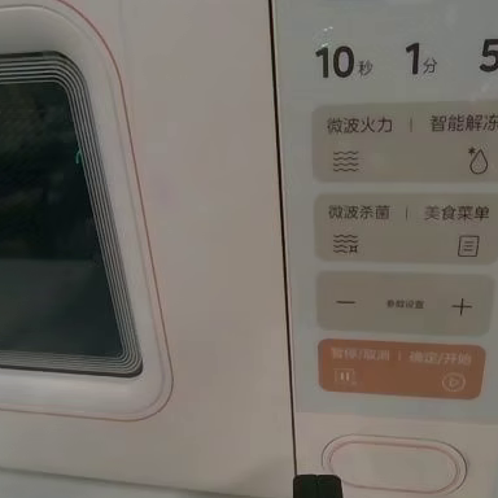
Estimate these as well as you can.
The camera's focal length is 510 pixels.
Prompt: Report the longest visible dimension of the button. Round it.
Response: 6 cm

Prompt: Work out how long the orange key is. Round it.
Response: 6 cm

